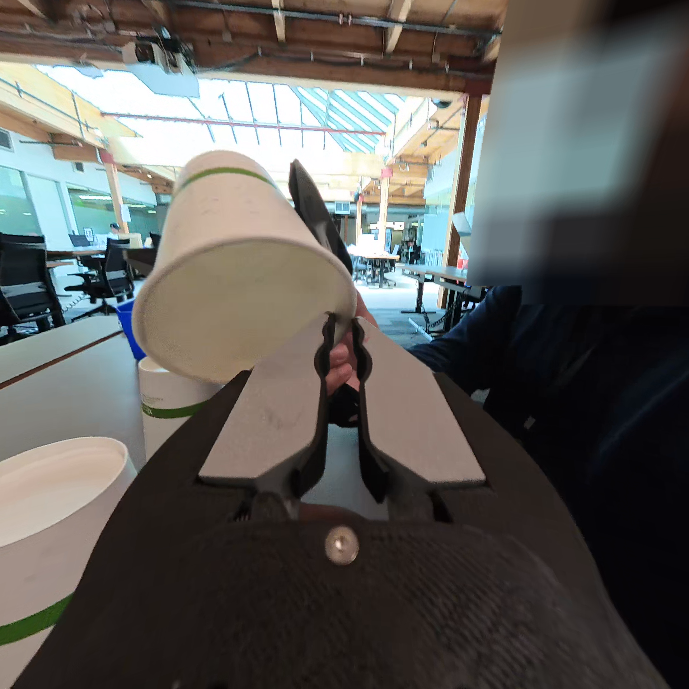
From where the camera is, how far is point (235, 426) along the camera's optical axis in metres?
0.076

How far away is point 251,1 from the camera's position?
303.7 centimetres

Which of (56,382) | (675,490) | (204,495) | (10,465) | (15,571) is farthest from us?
(56,382)

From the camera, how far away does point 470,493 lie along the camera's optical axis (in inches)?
2.43

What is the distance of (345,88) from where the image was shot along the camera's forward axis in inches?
145.65

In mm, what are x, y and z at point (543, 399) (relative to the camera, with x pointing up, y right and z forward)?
(-67, 240, 349)

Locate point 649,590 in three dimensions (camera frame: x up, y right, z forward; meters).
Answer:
(-0.198, 0.245, 0.233)

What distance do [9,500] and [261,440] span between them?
0.136m

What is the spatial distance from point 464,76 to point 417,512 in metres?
5.132

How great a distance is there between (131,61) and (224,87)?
178.6 cm

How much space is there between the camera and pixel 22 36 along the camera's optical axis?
3.165 metres

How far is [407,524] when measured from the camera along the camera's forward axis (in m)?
0.052

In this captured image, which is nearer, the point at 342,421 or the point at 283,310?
the point at 283,310

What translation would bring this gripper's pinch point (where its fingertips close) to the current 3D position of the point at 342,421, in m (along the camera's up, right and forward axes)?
(-0.090, -0.002, 0.130)

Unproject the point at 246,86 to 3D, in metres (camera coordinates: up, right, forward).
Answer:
(4.138, -1.575, 4.640)

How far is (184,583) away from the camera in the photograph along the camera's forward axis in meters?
0.045

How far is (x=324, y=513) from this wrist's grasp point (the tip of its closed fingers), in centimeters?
17.3

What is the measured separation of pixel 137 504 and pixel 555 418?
0.400 m

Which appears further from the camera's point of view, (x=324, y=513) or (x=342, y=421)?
(x=342, y=421)

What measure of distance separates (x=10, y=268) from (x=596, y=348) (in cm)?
339.5

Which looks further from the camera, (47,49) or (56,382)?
(47,49)

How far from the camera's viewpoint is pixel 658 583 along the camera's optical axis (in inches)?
9.02

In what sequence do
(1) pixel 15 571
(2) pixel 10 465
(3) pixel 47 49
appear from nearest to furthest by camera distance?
1. (1) pixel 15 571
2. (2) pixel 10 465
3. (3) pixel 47 49

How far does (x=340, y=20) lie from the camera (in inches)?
116.93

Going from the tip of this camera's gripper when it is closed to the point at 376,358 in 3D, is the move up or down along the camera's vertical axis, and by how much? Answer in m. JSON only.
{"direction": "down", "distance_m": 0.019}

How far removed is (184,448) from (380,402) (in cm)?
5.2

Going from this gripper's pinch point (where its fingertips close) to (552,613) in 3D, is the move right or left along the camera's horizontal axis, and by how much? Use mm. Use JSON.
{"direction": "right", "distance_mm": 31}
